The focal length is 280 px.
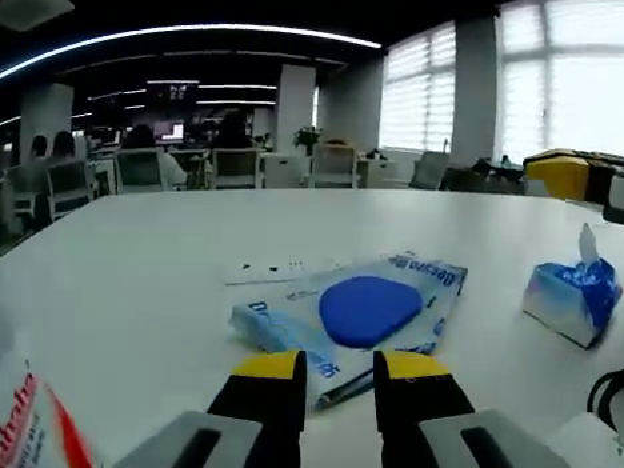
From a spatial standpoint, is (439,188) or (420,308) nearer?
(420,308)

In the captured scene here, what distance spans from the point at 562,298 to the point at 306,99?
589.4 centimetres

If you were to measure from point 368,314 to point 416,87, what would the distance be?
13.375 feet

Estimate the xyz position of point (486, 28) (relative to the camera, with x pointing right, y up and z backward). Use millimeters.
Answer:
(1810, 2230, -1998)

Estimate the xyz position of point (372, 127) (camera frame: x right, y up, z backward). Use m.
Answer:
(1.037, 1.872, -4.624)

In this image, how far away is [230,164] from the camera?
2.530m

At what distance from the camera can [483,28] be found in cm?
203.5

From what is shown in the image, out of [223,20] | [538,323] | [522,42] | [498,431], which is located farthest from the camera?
[223,20]

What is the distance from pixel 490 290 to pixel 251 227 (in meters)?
0.394

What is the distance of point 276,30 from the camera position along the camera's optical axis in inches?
125.60

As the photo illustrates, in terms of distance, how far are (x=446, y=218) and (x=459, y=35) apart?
10.631 feet

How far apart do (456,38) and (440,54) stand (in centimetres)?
37.7

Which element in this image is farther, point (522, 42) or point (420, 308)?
point (522, 42)

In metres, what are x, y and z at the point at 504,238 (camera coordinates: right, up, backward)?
(0.399, -0.013, -0.489)

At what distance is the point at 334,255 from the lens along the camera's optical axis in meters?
0.392

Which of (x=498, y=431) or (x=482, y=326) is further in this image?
(x=482, y=326)

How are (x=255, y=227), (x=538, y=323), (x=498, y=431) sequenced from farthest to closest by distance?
(x=255, y=227)
(x=538, y=323)
(x=498, y=431)

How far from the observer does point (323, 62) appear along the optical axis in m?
5.025

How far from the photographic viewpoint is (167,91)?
103.55 inches

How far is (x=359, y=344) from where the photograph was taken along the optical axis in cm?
19.7

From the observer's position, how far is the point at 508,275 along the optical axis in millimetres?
321

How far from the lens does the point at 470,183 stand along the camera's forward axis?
6.820ft

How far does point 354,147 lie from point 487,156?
140.7 cm
